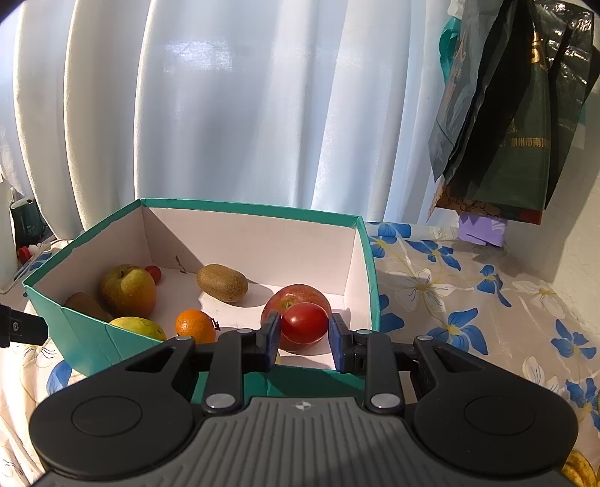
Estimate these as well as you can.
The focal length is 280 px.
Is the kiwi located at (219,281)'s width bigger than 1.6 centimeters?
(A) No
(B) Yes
(B)
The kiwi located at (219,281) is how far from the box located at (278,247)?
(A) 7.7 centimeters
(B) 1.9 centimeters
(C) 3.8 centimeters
(A)
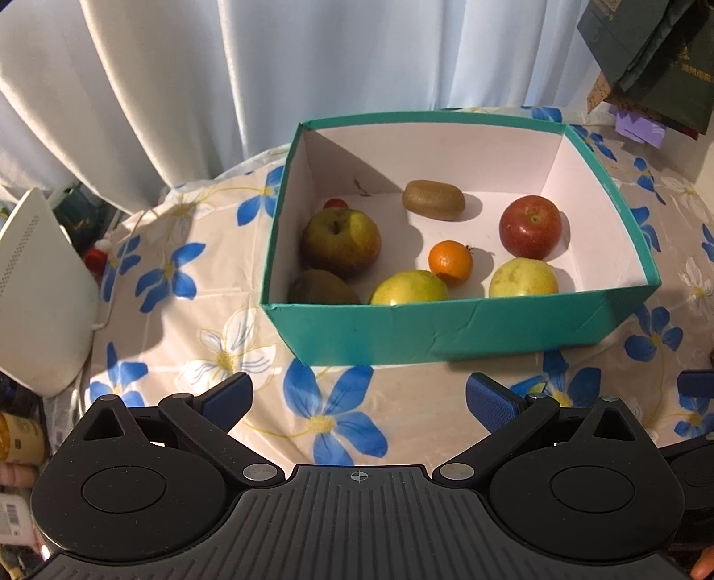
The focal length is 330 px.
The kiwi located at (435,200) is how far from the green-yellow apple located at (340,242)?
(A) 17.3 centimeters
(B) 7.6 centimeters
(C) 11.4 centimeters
(C)
